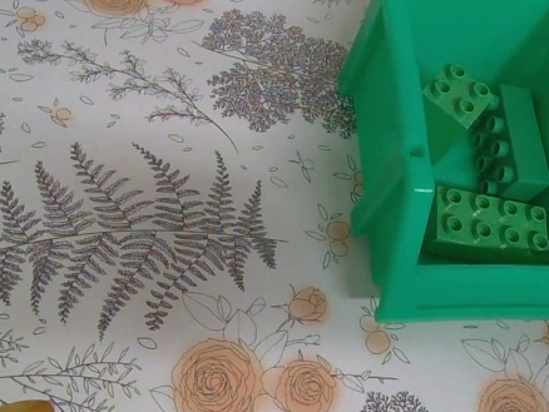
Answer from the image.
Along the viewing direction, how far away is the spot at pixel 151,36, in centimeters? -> Maybe 29.6 cm.
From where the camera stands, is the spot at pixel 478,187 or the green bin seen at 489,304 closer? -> The nearer one is the green bin seen at 489,304.
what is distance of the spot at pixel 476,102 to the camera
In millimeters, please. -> Close to 261 mm.
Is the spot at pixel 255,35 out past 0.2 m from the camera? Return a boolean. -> True
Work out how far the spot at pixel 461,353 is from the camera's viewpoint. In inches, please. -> Depth: 9.4 in.
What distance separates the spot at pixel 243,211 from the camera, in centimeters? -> Approximately 25.6 cm.
